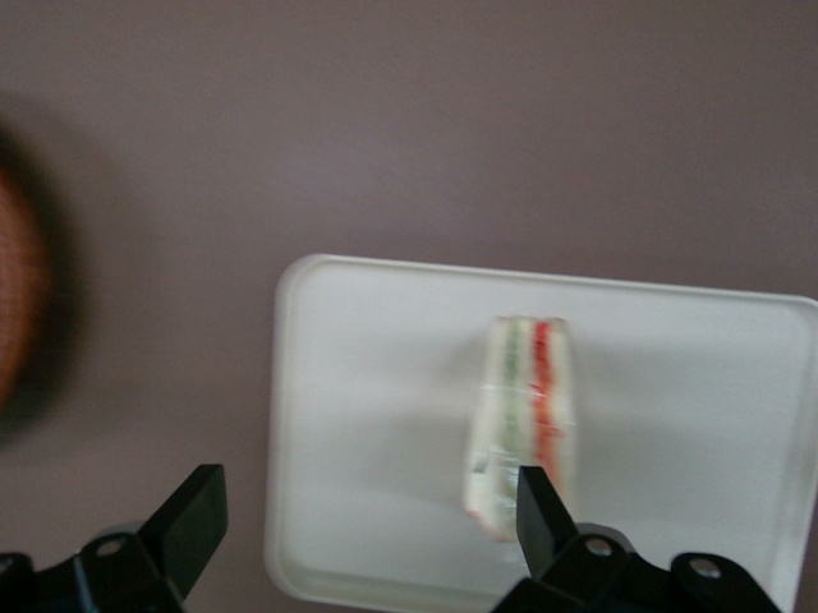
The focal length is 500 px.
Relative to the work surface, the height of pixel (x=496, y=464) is one inch.
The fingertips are eight inches off the work surface.
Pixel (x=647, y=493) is zero inches above the work surface.
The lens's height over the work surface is fourteen inches.
